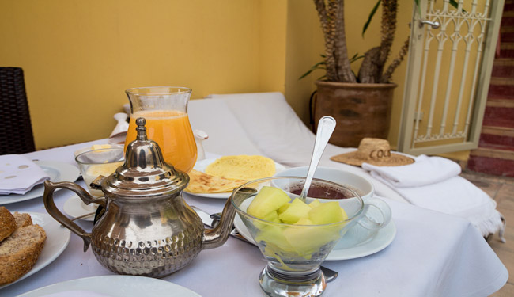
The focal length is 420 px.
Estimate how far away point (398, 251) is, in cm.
51.1
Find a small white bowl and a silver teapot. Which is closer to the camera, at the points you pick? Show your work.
Small white bowl: pixel (336, 178), depth ≈ 60.2 cm
Silver teapot: pixel (143, 215), depth ≈ 43.3 cm
Depths: 43.3 < 60.2
Closer to the camera: silver teapot
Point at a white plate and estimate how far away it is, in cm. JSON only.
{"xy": [346, 252], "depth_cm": 48.8}
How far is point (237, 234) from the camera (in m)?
0.535
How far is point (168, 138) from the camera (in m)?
0.606
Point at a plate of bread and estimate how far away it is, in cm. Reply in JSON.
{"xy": [228, 174], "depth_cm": 75.1}
